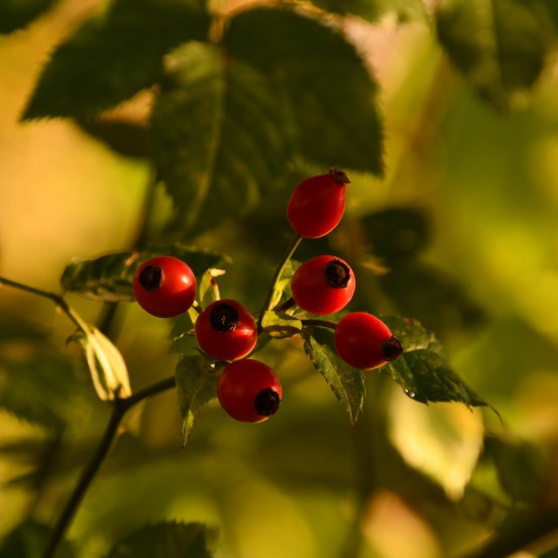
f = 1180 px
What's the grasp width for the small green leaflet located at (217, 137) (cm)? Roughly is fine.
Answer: 3
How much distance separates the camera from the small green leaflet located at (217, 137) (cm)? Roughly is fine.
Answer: 25
